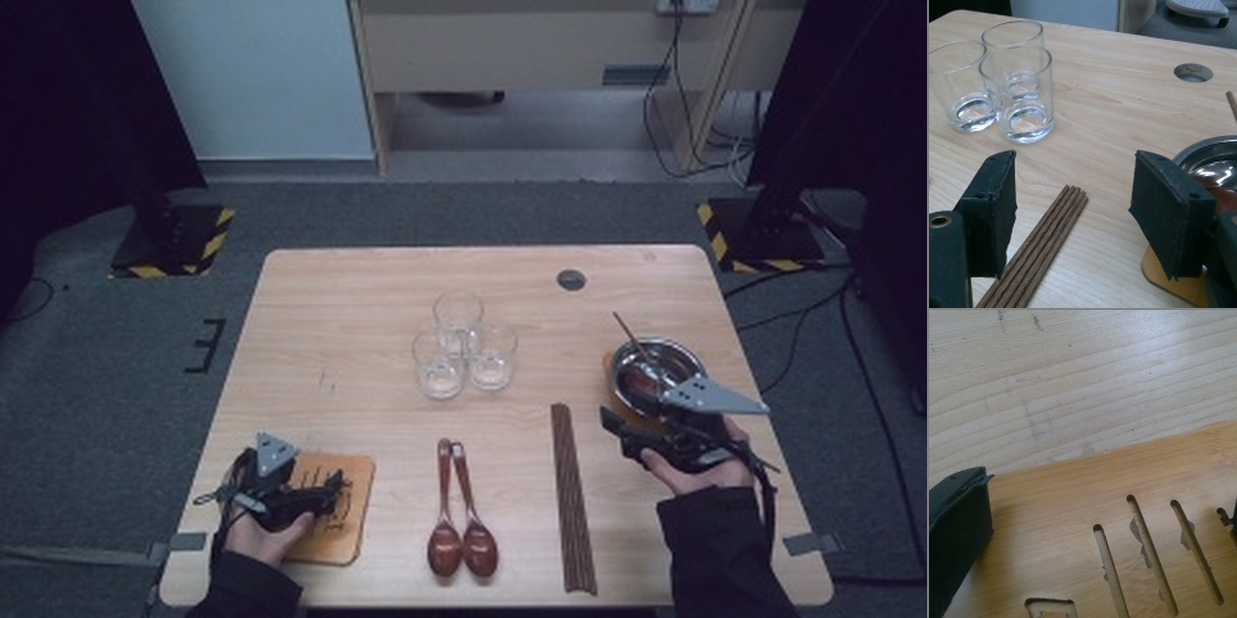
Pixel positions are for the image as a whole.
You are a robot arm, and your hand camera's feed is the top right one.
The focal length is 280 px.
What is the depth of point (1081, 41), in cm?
47.4
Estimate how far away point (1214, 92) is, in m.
0.343
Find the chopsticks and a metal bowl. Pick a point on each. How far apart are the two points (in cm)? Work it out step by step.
Chopsticks: at (1042, 248), depth ~ 22.5 cm
Metal bowl: at (1231, 150), depth ~ 22.3 cm
Offset across the image ~ 17.1 cm
Depth offset = 22.5 - 22.3 = 0.2 cm
Total distance = sqrt(offset across the image**2 + depth offset**2) = sqrt(17.1**2 + 0.2**2) = 17.1 cm
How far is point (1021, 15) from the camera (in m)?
1.736
